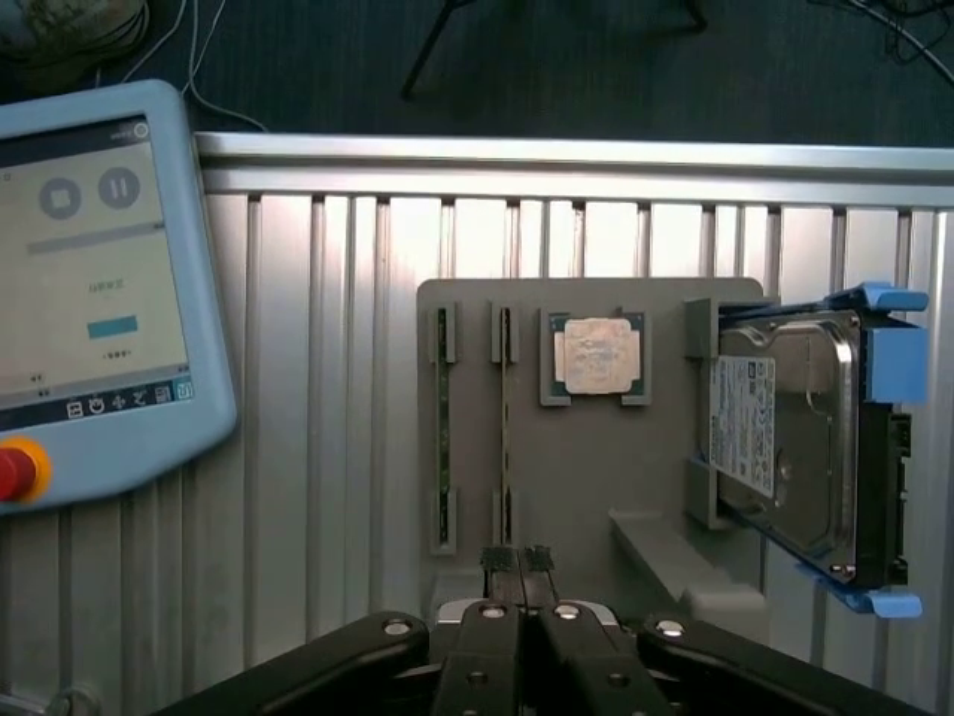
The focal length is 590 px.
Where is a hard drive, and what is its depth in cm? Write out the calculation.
Pixel: (807, 451)
Edge pixels: (808, 563), (811, 310)
Apparent size = √((811 − 808)² + (563 − 310)²) = 253 px
True size ≈ 10.2 cm
Distance = focal length × true size ÷ apparent size = 590 × 10.2 ÷ 253 = 23.8 cm
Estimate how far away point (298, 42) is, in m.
1.16
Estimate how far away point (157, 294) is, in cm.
33.0
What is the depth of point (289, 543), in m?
0.36
